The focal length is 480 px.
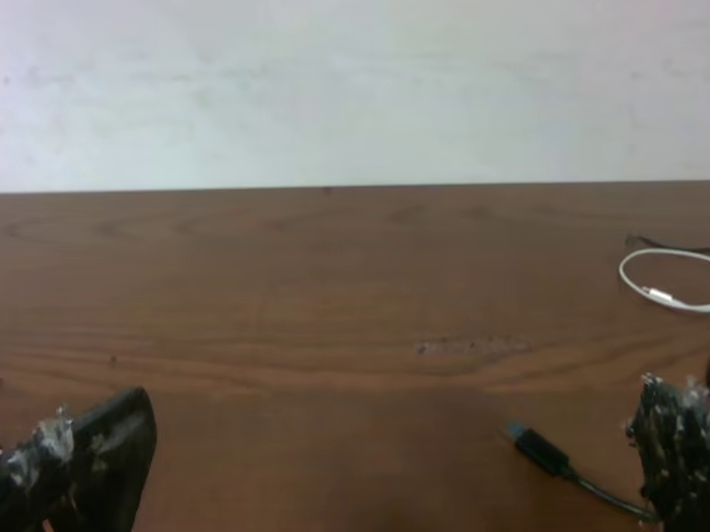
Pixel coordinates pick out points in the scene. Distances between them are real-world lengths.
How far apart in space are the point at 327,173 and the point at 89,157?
11.88 inches

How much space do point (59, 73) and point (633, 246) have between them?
0.661m

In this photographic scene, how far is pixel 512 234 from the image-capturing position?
495mm

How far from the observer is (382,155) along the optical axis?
0.597 metres

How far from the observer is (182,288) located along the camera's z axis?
0.444 m

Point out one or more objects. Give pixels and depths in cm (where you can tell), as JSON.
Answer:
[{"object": "black plug", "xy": [537, 448], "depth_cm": 27.1}, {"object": "white cable", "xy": [661, 297]}]

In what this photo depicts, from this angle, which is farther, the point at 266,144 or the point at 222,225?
the point at 266,144

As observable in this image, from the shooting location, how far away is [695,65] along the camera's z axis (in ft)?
1.691

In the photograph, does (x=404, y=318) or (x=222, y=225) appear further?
(x=222, y=225)

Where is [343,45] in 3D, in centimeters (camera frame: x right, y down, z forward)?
(-1.1, -24.6, 53.4)

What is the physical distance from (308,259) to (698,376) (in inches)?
13.15

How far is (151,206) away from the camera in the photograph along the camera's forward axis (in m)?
0.600

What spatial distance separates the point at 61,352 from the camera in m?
0.379

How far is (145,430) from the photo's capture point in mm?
91

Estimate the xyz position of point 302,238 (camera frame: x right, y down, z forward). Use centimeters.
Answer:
(-5.4, -2.9, 51.1)

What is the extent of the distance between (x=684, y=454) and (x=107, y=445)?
9.3 centimetres

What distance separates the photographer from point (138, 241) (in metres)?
0.524

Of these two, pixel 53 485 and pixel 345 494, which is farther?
pixel 345 494
